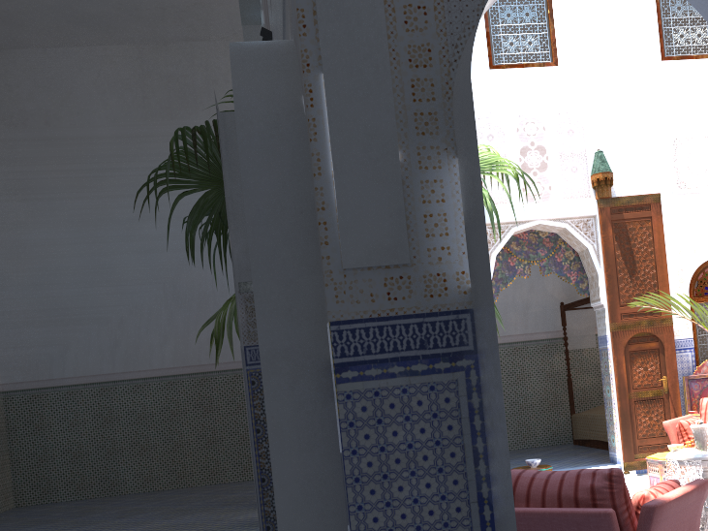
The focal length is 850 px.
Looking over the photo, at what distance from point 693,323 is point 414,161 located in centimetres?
664

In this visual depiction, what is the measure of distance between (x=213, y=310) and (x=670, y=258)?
17.0 feet

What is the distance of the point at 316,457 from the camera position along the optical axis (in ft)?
5.86

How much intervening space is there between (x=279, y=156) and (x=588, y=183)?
6.38 m

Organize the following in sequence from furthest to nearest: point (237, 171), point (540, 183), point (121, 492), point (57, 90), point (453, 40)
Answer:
point (57, 90)
point (121, 492)
point (540, 183)
point (237, 171)
point (453, 40)

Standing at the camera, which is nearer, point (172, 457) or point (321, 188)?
point (321, 188)

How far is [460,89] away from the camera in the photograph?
1.77 meters

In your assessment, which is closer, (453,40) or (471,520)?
(471,520)

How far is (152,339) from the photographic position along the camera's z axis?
10.0 metres

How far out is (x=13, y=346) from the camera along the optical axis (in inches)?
389

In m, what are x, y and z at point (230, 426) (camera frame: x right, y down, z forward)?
(-1.45, 1.89, 9.93)

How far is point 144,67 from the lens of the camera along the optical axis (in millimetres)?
10476

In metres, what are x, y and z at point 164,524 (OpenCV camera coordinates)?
(-1.57, 2.13, 6.87)

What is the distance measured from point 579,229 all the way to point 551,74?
1.42 meters

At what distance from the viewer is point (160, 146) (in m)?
10.4

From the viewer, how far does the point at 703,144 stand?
26.1 ft

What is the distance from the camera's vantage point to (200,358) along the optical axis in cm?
1002

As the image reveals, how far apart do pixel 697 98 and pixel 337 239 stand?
7172 mm

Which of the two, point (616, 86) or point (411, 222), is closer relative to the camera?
point (411, 222)

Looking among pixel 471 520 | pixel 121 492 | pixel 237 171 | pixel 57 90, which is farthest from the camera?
pixel 57 90

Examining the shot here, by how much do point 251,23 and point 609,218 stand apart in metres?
3.50

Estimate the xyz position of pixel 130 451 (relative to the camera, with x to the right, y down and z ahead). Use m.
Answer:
(-2.59, 2.15, 9.80)

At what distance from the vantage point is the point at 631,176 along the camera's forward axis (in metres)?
7.86
